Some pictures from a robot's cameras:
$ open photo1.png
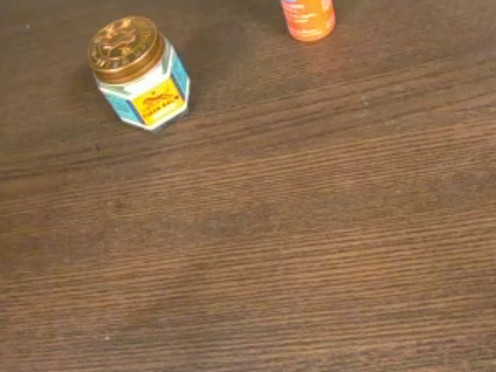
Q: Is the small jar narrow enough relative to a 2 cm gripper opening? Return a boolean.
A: False
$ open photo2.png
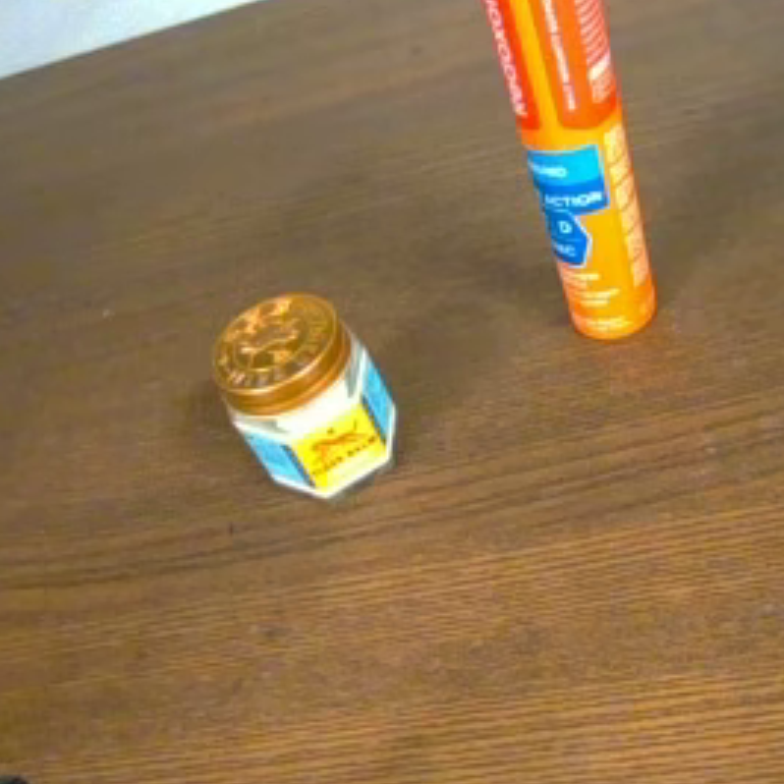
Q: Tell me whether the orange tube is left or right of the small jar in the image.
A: Right
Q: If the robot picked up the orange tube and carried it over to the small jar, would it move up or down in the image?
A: Down
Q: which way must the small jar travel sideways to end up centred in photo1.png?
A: Right
